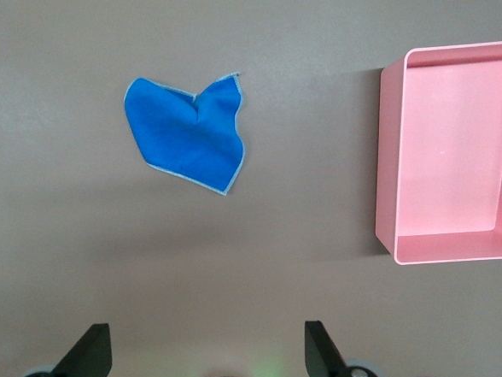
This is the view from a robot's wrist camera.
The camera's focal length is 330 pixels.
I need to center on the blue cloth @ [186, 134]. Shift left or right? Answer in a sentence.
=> In this image, the blue cloth @ [186, 134] sits on the gripper's left.
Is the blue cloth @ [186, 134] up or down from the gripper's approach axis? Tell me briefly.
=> Go up.
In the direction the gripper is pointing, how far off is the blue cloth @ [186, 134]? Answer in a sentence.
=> The approach-axis offset between the TCP and the blue cloth @ [186, 134] is 41.4 centimetres.
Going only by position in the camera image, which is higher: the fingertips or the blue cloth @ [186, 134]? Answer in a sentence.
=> In the camera image, the blue cloth @ [186, 134] appears higher than the fingertips.
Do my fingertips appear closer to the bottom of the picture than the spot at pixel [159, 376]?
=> No.
